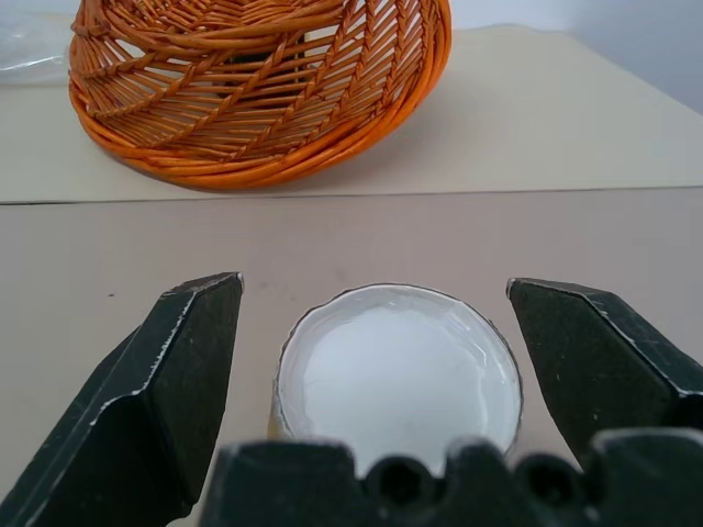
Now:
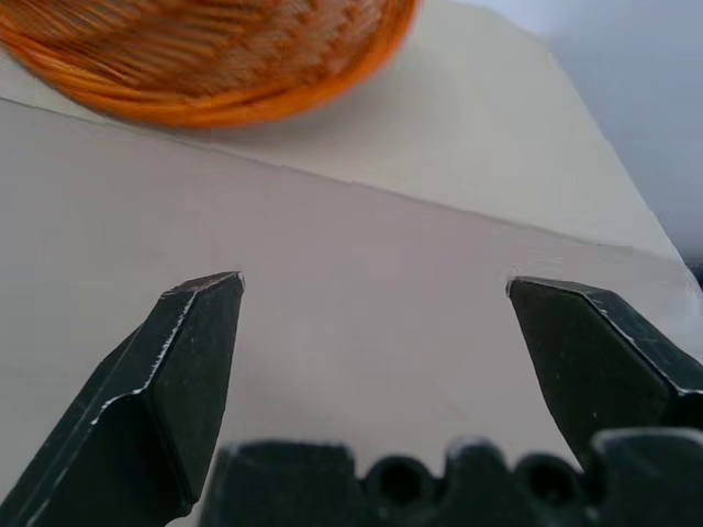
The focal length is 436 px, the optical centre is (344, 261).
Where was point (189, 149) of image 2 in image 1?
[290, 200]
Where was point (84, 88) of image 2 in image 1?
[194, 173]
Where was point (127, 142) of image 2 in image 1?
[239, 208]
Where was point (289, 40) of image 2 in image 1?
[353, 79]
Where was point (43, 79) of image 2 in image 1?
[159, 179]
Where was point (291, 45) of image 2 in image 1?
[356, 84]
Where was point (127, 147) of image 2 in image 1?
[240, 212]
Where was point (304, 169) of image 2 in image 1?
[394, 190]
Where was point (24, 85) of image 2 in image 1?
[146, 187]
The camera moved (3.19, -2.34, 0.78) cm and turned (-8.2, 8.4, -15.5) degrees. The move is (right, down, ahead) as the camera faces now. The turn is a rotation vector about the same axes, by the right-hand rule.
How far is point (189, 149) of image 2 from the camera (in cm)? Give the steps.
In image 1: (290, 200)
Lens distortion: small
Corrected for the turn = (290, 200) rotated by (8.2, -8.4, 15.5) degrees = (250, 111)
Shift in x = 250 - 189 = 61 px
Pixels from centre = 250 - 344 = -94 px
Depth = (focal length · move right - pixels from centre · move ahead) / shift = (436 · 3.19 - (-94) · 0.78) / 61 = (1390.84 - (-73.32)) / 61 = 1464.16 / 61 = 24.0 cm
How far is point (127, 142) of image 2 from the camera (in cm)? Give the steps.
In image 1: (239, 208)
Lens distortion: small
Corrected for the turn = (239, 208) rotated by (8.2, -8.4, 15.5) degrees = (193, 102)
Shift in x = 193 - 127 = 66 px
Pixels from centre = 193 - 344 = -151 px
Depth = (focal length · move right - pixels from centre · move ahead) / shift = (436 · 3.19 - (-151) · 0.78) / 66 = (1390.84 - (-117.78)) / 66 = 1508.62 / 66 = 22.9 cm
